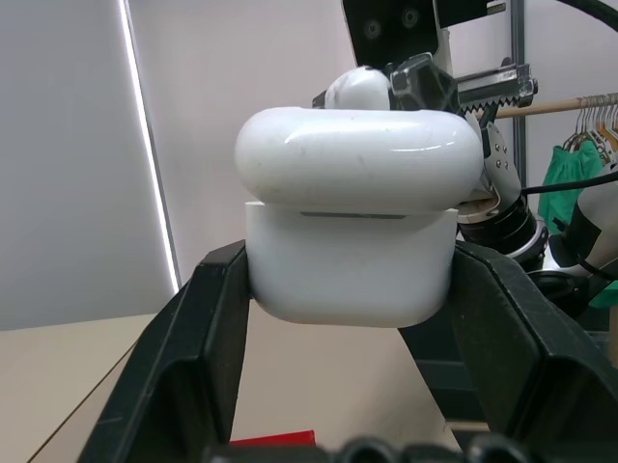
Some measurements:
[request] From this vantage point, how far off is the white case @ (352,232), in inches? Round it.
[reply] 3 inches
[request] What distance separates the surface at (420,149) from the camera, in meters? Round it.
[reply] 0.07 meters
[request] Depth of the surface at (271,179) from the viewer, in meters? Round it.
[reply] 0.07 meters
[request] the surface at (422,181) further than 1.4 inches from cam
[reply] Yep
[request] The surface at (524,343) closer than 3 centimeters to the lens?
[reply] Nope
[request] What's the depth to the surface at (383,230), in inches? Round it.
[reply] 3 inches
